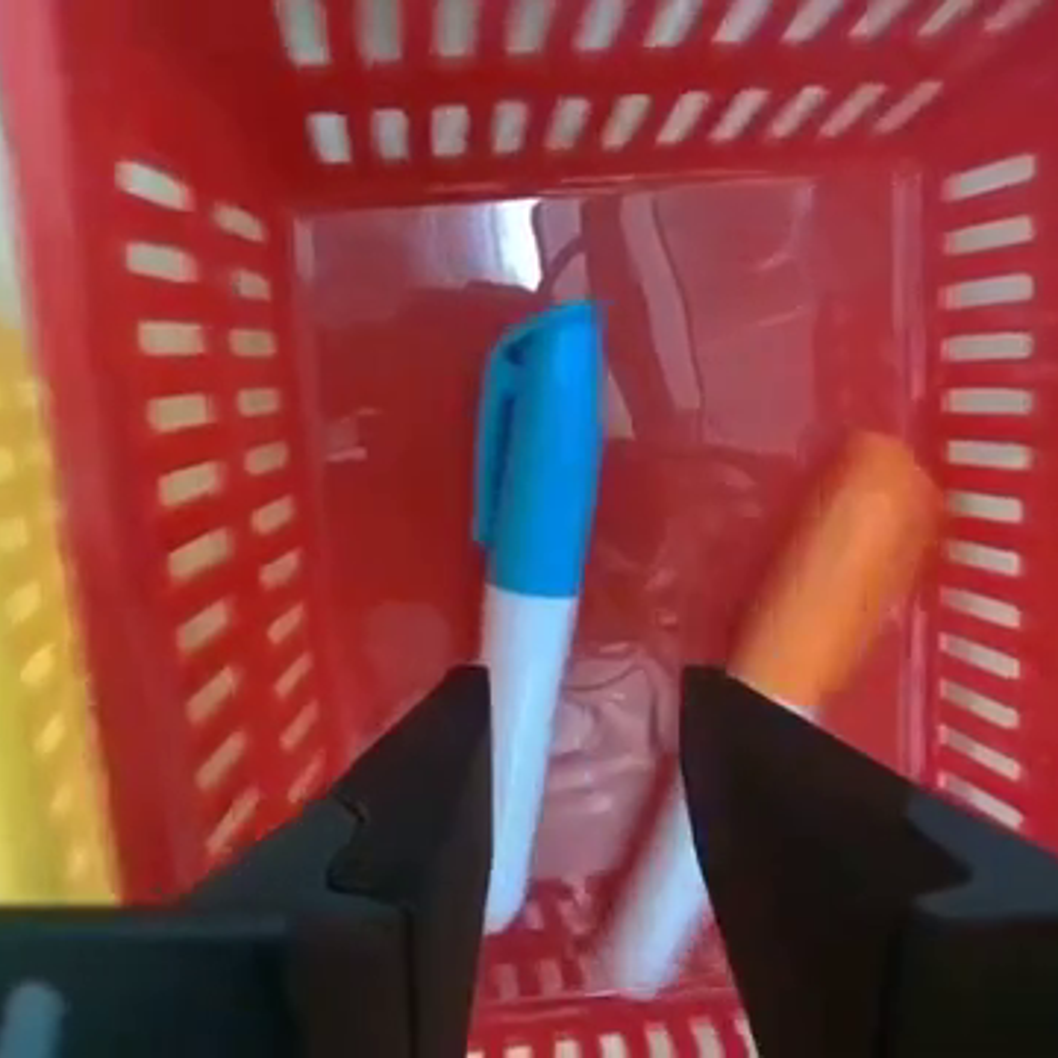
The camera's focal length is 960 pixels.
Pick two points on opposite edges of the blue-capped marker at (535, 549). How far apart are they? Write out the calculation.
Actual size: about 8.3 cm
Edges: (522, 904), (544, 311)
Apparent size = sqrt((544 - 522)^2 + (904 - 311)^2) = 593 px
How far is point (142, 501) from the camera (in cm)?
8.2
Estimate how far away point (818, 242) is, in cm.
13.1
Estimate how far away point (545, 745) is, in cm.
13.0
